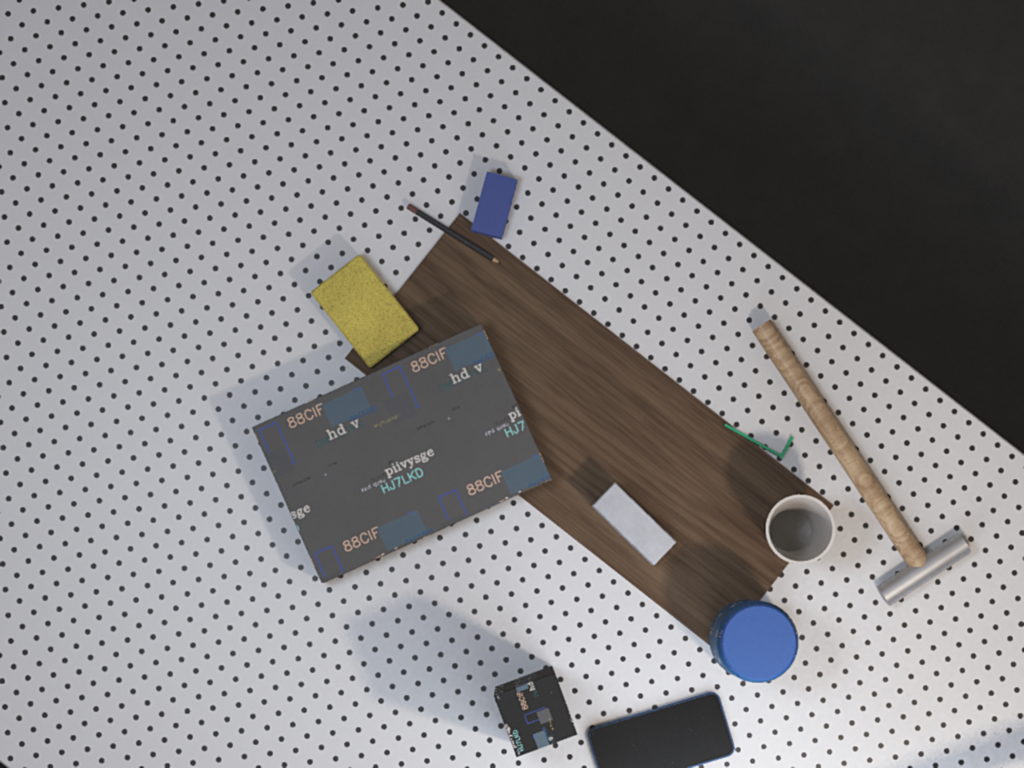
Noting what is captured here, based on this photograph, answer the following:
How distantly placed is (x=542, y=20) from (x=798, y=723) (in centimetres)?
120.4

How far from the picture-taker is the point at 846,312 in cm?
371.2

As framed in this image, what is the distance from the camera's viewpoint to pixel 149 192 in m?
3.03

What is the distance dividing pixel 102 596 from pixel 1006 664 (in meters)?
1.02

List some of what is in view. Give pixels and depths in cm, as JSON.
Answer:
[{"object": "cup", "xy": [800, 529], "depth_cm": 299.3}, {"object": "block", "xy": [633, 524], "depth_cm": 294.3}]

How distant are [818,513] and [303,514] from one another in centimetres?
57.0

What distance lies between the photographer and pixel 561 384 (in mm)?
3008

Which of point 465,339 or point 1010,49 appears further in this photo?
point 1010,49

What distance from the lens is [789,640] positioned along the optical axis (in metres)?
2.85

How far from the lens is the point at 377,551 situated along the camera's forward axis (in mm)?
2945

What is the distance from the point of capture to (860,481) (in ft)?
9.77

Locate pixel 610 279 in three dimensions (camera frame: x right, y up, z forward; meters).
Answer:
(0.112, 0.119, 3.018)

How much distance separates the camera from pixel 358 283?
298.6 cm

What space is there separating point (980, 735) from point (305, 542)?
31.02 inches

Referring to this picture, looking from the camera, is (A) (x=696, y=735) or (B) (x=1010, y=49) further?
(B) (x=1010, y=49)

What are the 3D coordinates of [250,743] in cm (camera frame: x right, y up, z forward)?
(-29.4, -40.4, 298.4)

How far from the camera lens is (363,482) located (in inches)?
116.15
